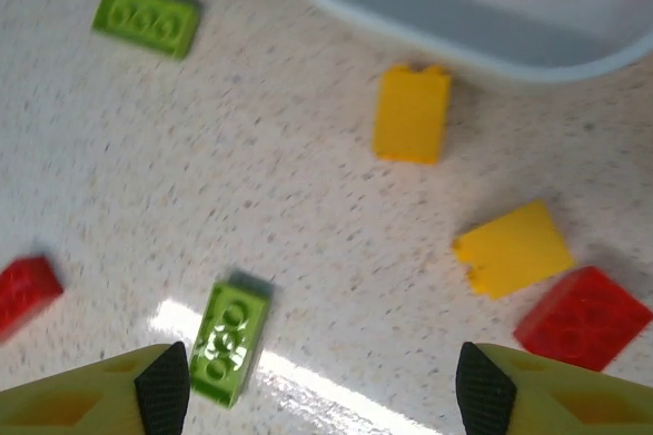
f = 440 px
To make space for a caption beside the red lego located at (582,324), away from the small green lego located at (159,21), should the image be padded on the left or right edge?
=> Right.
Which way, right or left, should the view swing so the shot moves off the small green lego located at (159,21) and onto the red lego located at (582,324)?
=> Right.
